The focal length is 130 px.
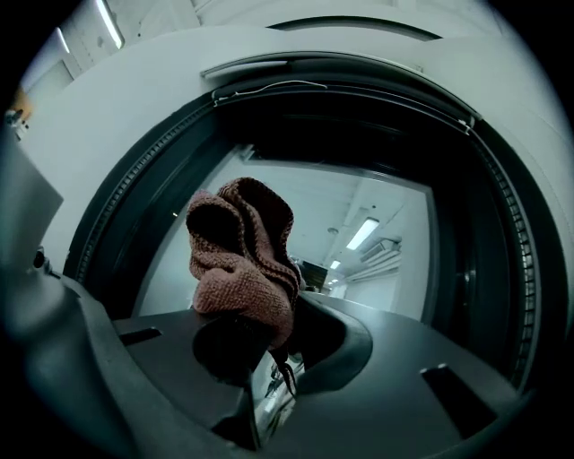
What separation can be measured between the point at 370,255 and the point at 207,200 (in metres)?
3.350

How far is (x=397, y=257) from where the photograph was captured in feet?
6.992

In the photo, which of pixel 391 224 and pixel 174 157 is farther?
pixel 391 224

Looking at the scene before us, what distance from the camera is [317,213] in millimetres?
2607

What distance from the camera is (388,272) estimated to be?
2.582 metres

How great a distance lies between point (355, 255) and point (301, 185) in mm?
2364

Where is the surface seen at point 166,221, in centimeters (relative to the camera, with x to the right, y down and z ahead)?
(-34.8, -1.6, 31.3)

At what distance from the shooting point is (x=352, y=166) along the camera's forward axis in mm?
358

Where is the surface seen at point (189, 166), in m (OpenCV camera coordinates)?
(-0.287, -0.180, 0.328)

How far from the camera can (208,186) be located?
42.0cm

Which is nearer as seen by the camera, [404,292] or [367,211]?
[404,292]

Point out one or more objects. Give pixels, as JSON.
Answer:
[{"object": "cloth", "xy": [243, 261]}, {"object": "glass", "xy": [359, 225]}]

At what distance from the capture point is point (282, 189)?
8.032ft

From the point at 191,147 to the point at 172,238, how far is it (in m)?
0.280

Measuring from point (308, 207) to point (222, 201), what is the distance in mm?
2569

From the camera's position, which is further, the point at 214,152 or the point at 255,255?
the point at 214,152

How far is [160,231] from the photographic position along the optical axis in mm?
304

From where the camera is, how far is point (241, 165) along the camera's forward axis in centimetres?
53.6
